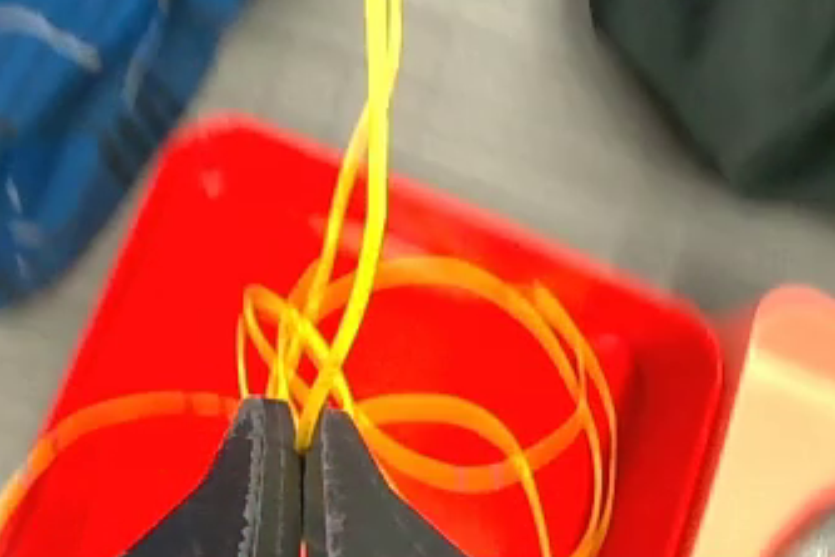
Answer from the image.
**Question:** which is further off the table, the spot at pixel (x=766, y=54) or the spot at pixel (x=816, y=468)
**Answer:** The spot at pixel (x=766, y=54)

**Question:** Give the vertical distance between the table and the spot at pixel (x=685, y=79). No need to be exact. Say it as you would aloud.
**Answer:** Five centimetres

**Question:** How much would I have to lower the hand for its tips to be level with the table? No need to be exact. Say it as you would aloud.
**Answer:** Nineteen centimetres

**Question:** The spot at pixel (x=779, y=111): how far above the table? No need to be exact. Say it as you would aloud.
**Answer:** Six centimetres

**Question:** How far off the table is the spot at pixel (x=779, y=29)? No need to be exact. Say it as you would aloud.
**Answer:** Seven centimetres

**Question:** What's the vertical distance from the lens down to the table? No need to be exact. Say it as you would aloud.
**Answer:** Thirty-four centimetres

